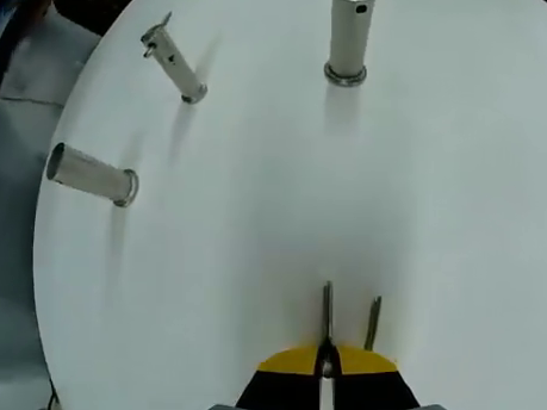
| the loose cotter pin at x=372, y=318 distance to camera (cm) | 10.8 |
| nearer item, the point at x=168, y=272 vs the point at x=123, y=92 | point at x=168, y=272 |
| camera range to the held cotter pin at x=327, y=318 (cm) | 11.3 |
| farther one between the point at x=298, y=231 and the point at x=174, y=151 | point at x=174, y=151 |
| the point at x=392, y=219 depth estimate (cm) | 11.7 |
